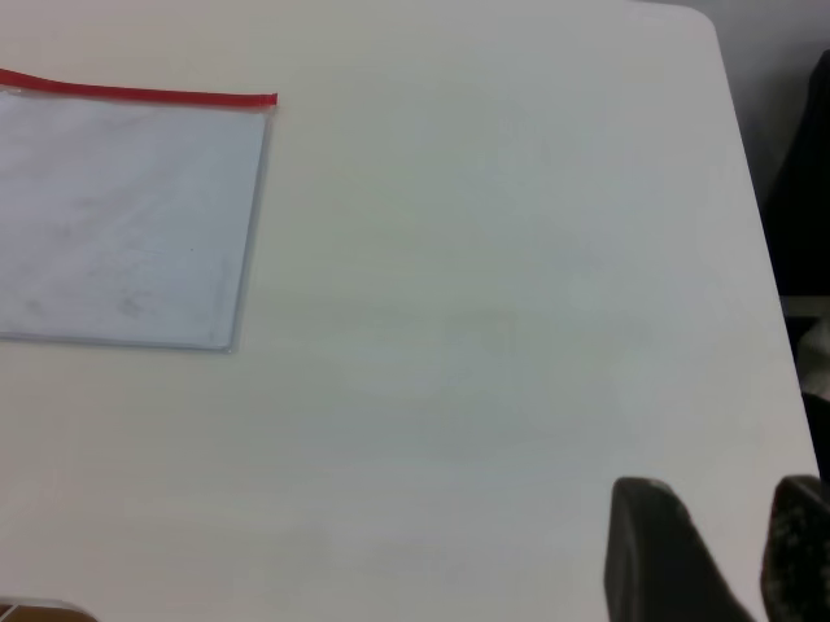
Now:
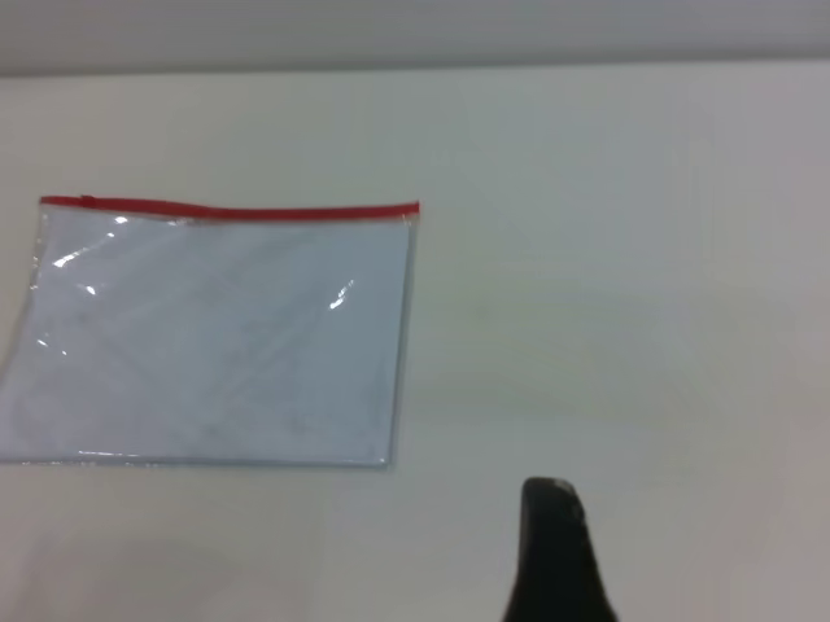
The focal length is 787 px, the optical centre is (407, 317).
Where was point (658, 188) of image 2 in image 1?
[514, 108]
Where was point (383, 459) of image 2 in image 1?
[223, 343]
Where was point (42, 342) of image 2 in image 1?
out of view
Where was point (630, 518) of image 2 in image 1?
[466, 404]
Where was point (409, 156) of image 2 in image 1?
[271, 52]
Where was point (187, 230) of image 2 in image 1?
[22, 99]
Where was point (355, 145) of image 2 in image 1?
[214, 36]
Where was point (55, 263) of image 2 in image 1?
out of view
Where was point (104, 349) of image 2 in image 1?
out of view
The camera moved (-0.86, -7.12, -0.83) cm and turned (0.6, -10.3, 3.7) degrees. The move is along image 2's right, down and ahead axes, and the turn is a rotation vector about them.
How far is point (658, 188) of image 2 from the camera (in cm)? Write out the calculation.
In image 1: (514, 108)
Lens distortion: small
With the camera's turn undone = (514, 108) rotated by (-0.6, 10.3, -3.7) degrees = (648, 97)
Parallax in y = 97 - 188 = -91 px
Pixels from centre = 97 - 317 = -220 px
Depth = (focal length * move down - pixels from centre * move ahead) / parallax = (787 * (-7.12) - (-220) * (-0.83)) / (-91) = (-5603.44 - 182.6) / (-91) = -5786.04 / (-91) = 63.6 cm
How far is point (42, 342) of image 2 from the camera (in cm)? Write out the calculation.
In image 1: out of view, so can't triangulate
Estimated depth: about 62.6 cm
